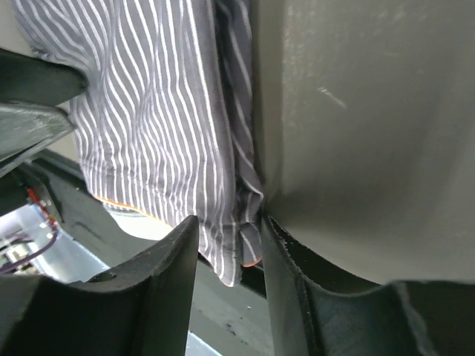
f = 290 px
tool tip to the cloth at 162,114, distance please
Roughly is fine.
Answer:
Distance is 6 centimetres.
